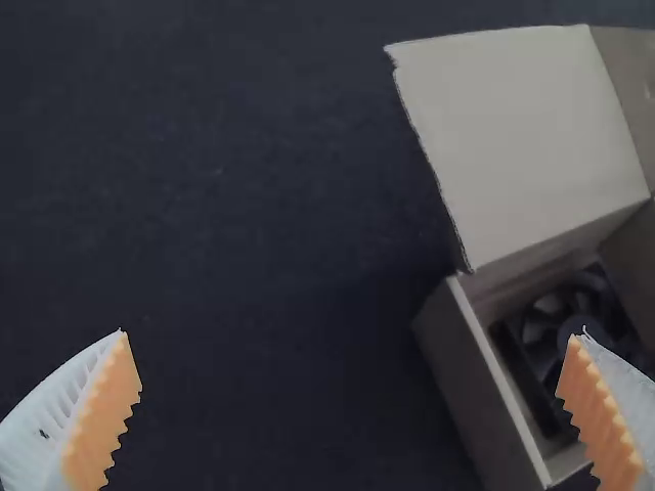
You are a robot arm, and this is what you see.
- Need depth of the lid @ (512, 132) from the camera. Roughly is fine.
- about 30 centimetres
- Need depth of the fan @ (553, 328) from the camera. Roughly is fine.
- about 36 centimetres
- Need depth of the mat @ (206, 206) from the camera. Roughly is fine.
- about 39 centimetres
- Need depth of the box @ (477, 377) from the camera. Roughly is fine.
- about 28 centimetres
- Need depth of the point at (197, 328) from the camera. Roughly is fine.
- about 35 centimetres
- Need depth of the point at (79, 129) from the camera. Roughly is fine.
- about 40 centimetres
